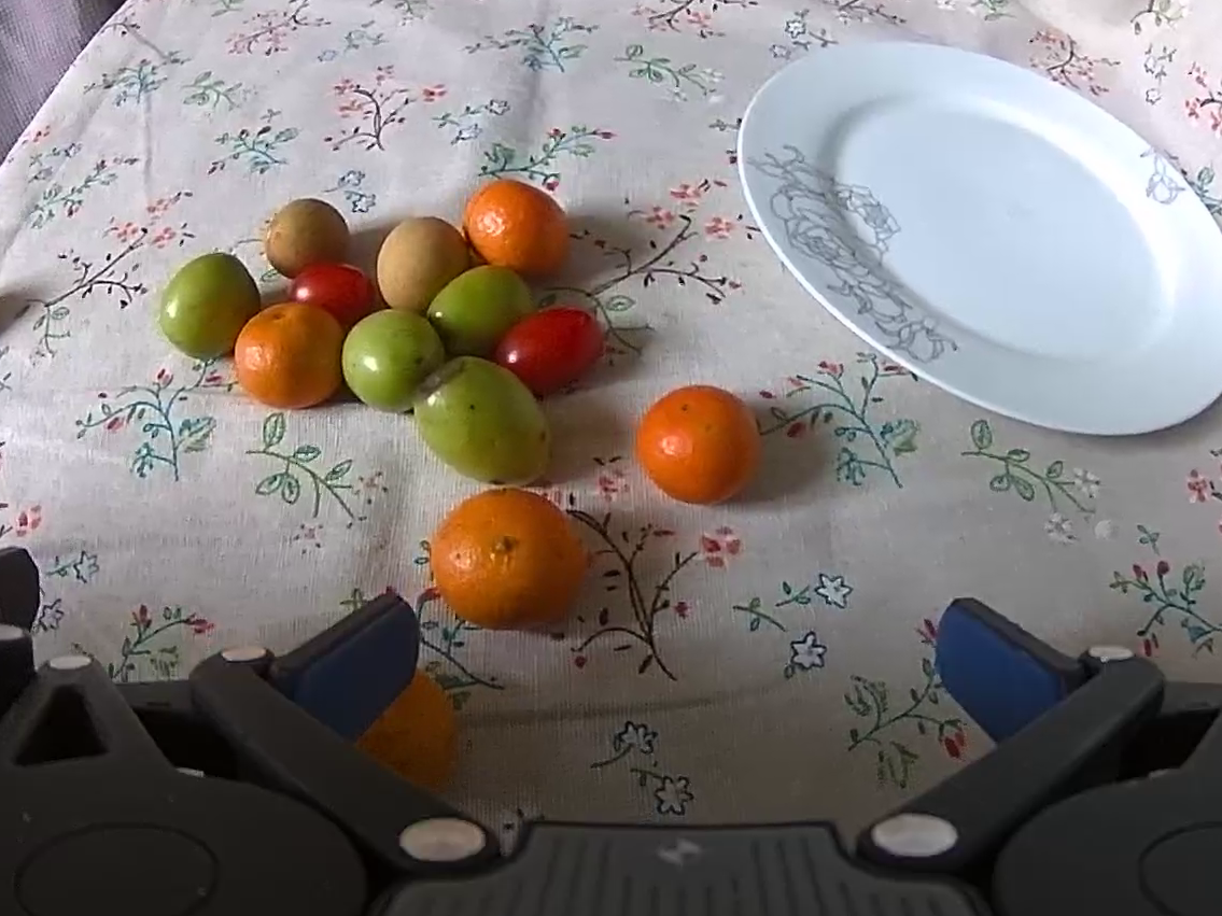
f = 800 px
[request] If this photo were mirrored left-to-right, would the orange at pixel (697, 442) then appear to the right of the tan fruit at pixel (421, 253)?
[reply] no
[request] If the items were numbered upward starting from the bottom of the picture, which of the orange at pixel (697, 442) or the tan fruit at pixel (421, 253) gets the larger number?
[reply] the tan fruit
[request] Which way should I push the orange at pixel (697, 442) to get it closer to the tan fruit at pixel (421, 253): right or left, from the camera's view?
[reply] left
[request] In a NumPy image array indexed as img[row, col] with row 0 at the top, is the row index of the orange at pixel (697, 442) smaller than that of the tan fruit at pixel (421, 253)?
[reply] no
